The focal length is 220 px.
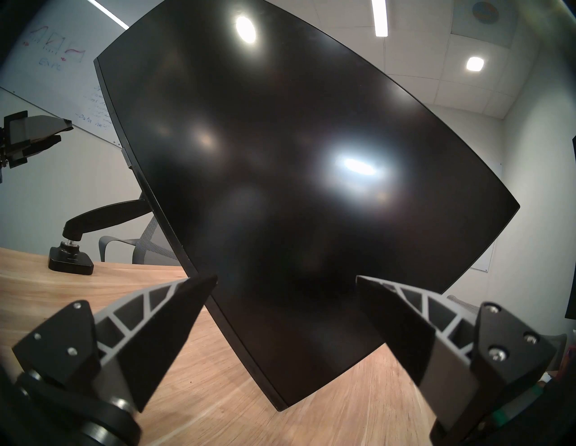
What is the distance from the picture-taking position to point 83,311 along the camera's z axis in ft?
0.172

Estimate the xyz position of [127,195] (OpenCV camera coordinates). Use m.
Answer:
(-1.259, -0.184, 1.635)

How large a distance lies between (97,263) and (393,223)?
66.3 cm

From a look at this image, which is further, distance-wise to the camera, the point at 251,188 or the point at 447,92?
the point at 447,92

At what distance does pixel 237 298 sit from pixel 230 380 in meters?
0.136

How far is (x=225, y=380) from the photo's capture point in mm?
266

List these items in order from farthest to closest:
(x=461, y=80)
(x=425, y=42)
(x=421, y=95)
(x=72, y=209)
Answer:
(x=421, y=95)
(x=461, y=80)
(x=425, y=42)
(x=72, y=209)

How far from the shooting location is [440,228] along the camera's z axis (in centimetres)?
20.6

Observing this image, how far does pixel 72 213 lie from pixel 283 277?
1822mm

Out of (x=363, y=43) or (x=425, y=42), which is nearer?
(x=425, y=42)

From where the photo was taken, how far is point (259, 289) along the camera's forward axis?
0.236 meters

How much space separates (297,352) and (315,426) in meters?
0.114

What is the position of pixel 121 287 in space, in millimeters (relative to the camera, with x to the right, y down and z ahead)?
(-352, 150, 425)

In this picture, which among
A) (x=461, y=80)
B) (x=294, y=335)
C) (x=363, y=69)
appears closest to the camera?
(x=294, y=335)

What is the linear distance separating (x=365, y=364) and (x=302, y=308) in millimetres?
335

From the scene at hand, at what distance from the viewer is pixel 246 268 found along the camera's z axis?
243 mm

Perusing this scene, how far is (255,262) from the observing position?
0.242 meters

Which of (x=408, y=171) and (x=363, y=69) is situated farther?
(x=363, y=69)

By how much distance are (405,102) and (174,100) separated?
31.7 cm

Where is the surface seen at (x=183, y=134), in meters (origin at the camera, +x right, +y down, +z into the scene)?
(-0.140, -0.115, 0.289)

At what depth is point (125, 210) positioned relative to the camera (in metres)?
0.462

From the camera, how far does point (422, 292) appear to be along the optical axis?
77 millimetres

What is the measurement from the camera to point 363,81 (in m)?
0.246
